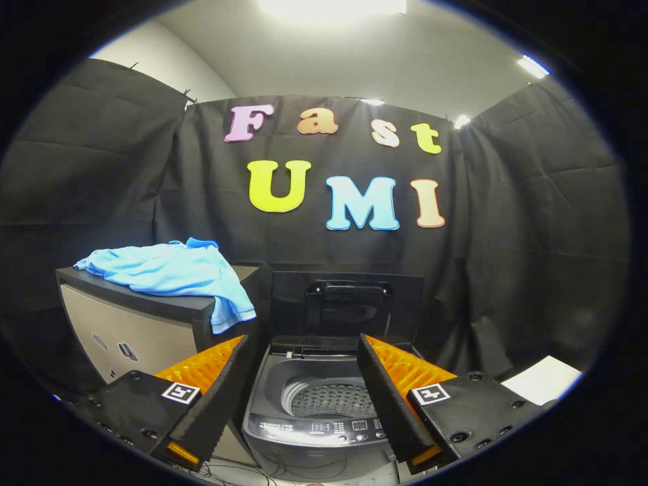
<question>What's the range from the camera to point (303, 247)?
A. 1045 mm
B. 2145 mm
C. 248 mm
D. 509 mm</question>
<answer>A</answer>
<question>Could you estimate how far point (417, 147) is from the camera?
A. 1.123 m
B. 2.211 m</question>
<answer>A</answer>
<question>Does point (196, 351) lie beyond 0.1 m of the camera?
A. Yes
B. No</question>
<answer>A</answer>
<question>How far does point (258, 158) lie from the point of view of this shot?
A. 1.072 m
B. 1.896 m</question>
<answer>A</answer>
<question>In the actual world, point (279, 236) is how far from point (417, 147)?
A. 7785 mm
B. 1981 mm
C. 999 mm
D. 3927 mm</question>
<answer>C</answer>
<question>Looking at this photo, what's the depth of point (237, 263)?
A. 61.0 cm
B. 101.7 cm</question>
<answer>B</answer>
